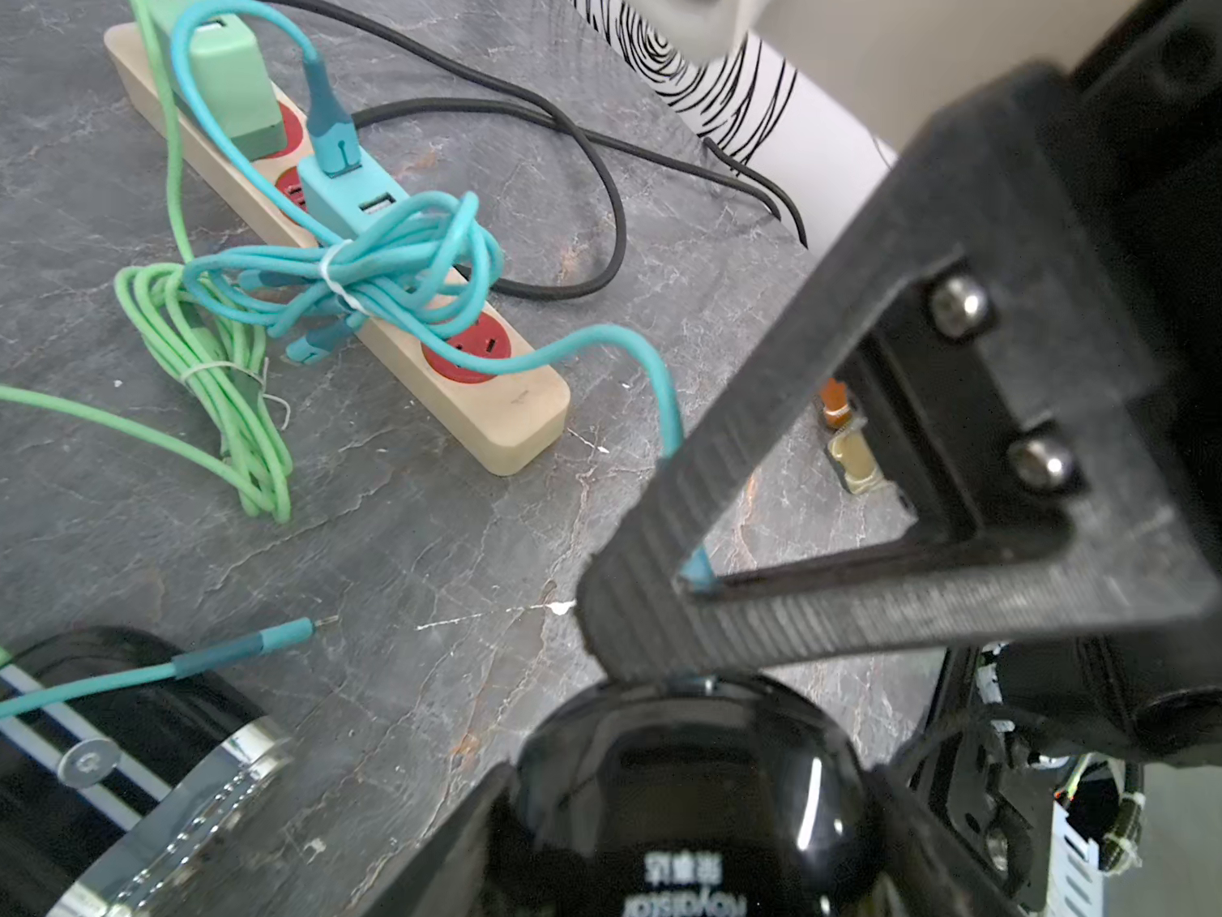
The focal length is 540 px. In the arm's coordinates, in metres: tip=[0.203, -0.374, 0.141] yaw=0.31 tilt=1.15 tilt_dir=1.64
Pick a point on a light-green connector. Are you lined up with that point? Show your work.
Light-green connector: pixel (224, 51)
Where the gripper would land if it went straight down: (693, 781)
Gap right in the image: about -0.165 m
Gap up in the image: about 0.222 m
Image right, in the arm's axes = (cos(yaw), sin(yaw)) = (cos(0.31), sin(0.31)) = (0.952, 0.305)
Image up, in the arm's axes = (-sin(yaw), cos(yaw)) = (-0.305, 0.952)
Move = gap right * image right + gap up * image up = -0.165 * (0.952, 0.305) + 0.222 * (-0.305, 0.952) = (-0.225, 0.161) m
Target = tip + move = (0.203, -0.374) + (-0.225, 0.161) = (-0.022, -0.213) m
Length of the move = sqrt((-0.225)^2 + 0.161^2) = 0.277 m
Lined up (within 0.02 m)? 0.277 >= 0.02, so no
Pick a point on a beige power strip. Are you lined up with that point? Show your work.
Beige power strip: pixel (506, 416)
Where the gripper would land if it went straight down: (693, 781)
Gap right in the image: about -0.037 m
Gap up in the image: about 0.144 m
Image right, in the arm's axes = (cos(yaw), sin(yaw)) = (cos(0.31), sin(0.31)) = (0.952, 0.305)
Image up, in the arm's axes = (-sin(yaw), cos(yaw)) = (-0.305, 0.952)
Move = gap right * image right + gap up * image up = -0.037 * (0.952, 0.305) + 0.144 * (-0.305, 0.952) = (-0.079, 0.126) m
Target = tip + move = (0.203, -0.374) + (-0.079, 0.126) = (0.124, -0.248) m
Length of the move = sqrt((-0.079)^2 + 0.126^2) = 0.149 m
Lined up (within 0.02 m)? 0.149 >= 0.02, so no
